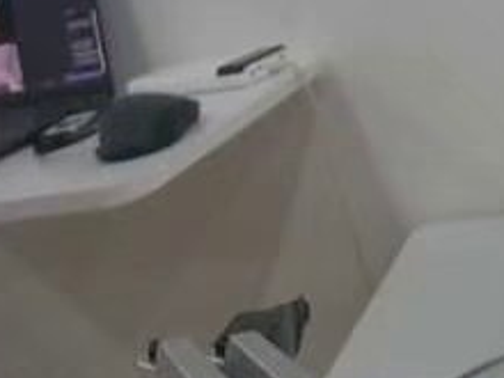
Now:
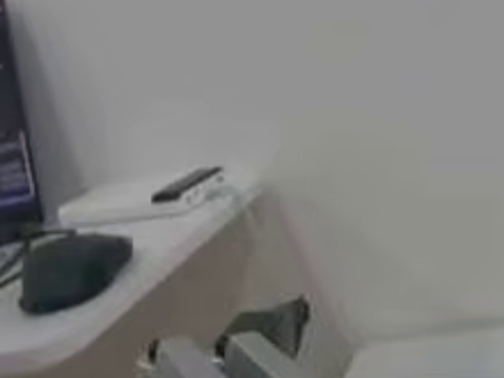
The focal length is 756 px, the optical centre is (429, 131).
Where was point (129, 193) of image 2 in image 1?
[194, 70]
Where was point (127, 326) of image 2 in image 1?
[192, 202]
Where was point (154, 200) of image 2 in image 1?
[219, 73]
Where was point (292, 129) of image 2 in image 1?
[352, 10]
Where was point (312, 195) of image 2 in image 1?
[372, 77]
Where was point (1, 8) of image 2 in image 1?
out of view
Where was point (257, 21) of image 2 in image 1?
out of view
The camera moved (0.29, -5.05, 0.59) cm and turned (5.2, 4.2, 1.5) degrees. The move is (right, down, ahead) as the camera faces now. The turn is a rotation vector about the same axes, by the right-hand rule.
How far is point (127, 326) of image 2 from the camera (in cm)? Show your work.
Same point in image 1: (192, 202)
Lens distortion: small
Without the rotation = (192, 202) rotated by (-5.2, -4.2, -1.5) degrees = (129, 282)
Parallax in y = 282 - 326 = -44 px
Pixels from centre = 282 - 131 = 151 px
Depth = (focal length * move down - pixels from centre * move ahead) / parallax = (756 * (-5.05) - 151 * 0.59) / (-44) = (-3817.8 - 89.09) / (-44) = -3906.89 / (-44) = 88.8 cm
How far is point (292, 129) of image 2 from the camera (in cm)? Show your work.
Same point in image 1: (352, 10)
Lens distortion: small
Without the rotation = (352, 10) rotated by (-5.2, -4.2, -1.5) degrees = (294, 81)
Parallax in y = 81 - 129 = -48 px
Pixels from centre = 81 - 131 = -50 px
Depth = (focal length * move down - pixels from centre * move ahead) / parallax = (756 * (-5.05) - (-50) * 0.59) / (-48) = (-3817.8 - (-29.5)) / (-48) = -3788.3 / (-48) = 78.9 cm
